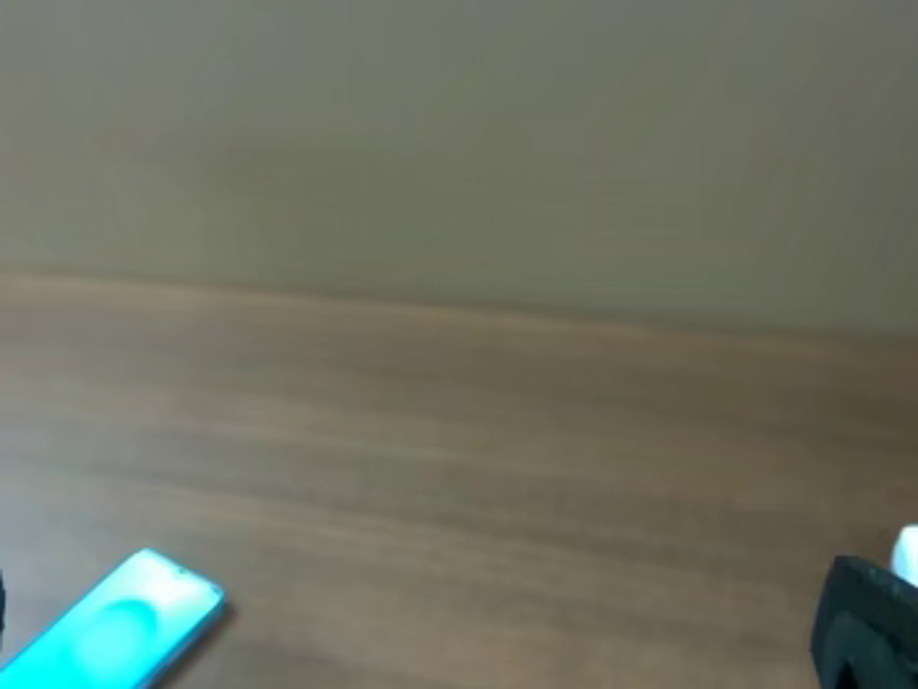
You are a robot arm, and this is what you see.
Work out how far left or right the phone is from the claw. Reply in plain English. That's 15.6 centimetres left.
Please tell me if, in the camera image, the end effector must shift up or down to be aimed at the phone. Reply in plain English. The gripper should go down.
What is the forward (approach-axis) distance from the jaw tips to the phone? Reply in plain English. 21.0 centimetres more.
